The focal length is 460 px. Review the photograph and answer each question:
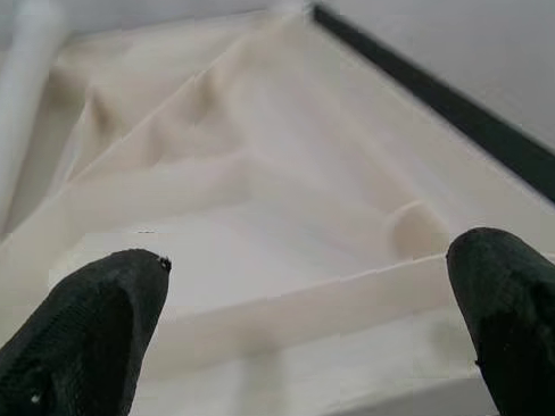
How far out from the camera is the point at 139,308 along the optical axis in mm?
83

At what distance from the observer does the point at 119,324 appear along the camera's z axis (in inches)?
2.95

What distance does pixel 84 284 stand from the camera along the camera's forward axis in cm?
7.4

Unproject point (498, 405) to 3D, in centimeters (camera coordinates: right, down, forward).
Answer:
(4.0, 3.6, 8.3)

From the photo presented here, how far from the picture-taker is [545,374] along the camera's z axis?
0.223 ft

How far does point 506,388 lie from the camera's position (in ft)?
0.26

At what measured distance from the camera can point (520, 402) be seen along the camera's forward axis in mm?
75

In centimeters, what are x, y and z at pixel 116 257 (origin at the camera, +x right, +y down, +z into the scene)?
(-3.2, 1.0, 9.1)

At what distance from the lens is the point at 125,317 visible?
77 millimetres

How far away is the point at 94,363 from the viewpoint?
0.07 meters

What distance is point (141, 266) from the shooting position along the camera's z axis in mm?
88
